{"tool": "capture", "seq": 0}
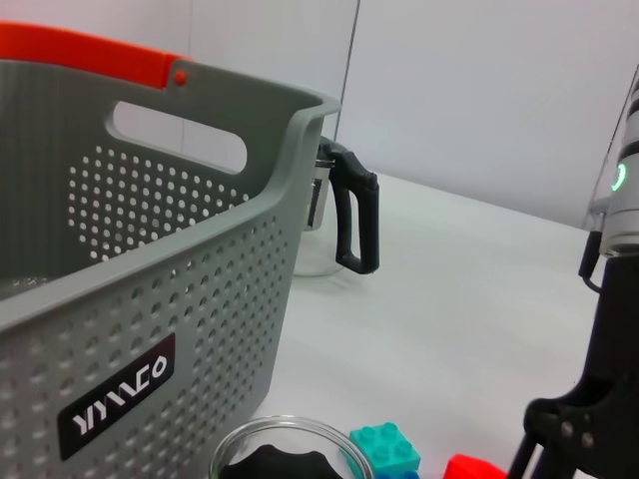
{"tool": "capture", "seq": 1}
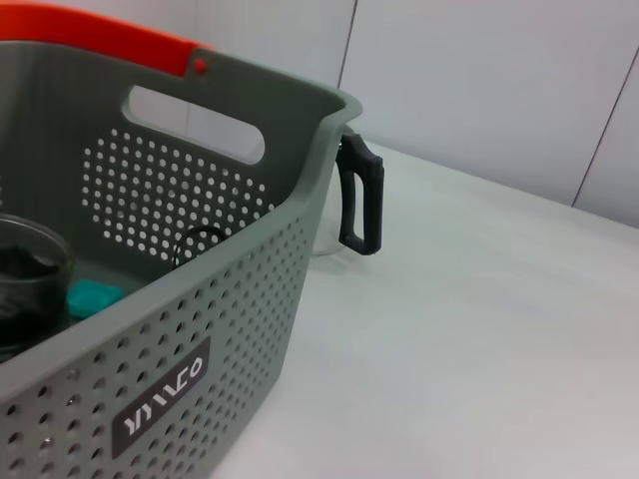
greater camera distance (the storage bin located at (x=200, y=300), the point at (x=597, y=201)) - The point at (x=597, y=201).
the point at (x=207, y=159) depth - 0.42 m.
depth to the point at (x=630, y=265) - 0.73 m.
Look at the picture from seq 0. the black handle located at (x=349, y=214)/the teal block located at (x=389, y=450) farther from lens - The black handle.
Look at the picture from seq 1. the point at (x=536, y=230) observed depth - 0.77 m.
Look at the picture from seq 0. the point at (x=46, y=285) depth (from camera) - 0.17 m.
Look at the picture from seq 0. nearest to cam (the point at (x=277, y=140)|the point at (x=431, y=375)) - The point at (x=277, y=140).
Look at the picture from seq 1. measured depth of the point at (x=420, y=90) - 0.93 m.
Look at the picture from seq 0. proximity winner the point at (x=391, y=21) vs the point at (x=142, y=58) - The point at (x=142, y=58).
